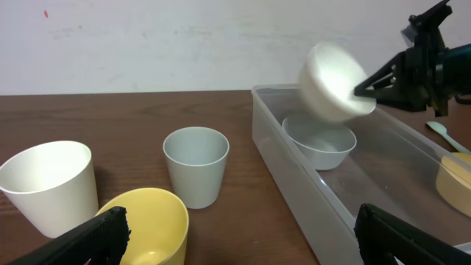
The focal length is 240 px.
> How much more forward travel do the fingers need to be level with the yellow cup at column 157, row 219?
101 mm.
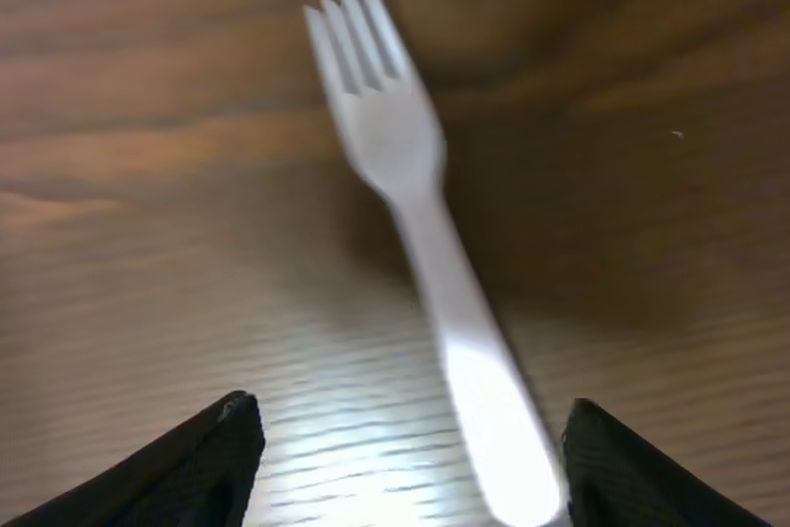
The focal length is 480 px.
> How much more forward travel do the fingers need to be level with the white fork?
74 mm.
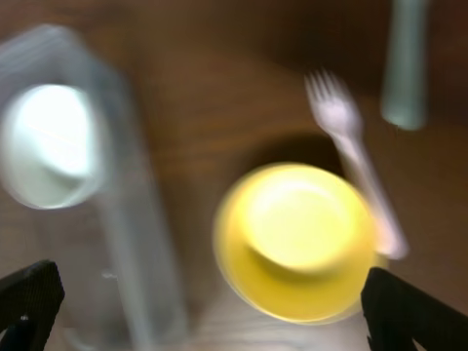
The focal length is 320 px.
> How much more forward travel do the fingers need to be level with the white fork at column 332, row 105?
201 mm.
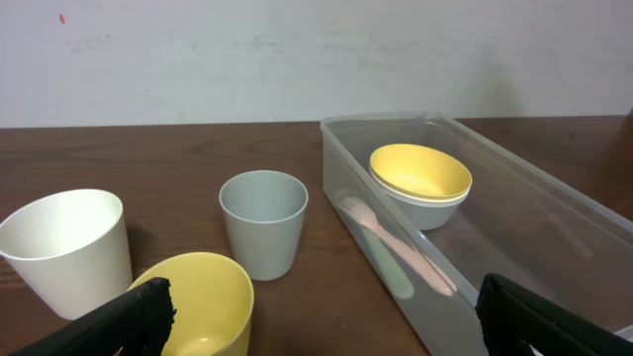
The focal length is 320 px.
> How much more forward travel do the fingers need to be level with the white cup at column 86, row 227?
158 mm.
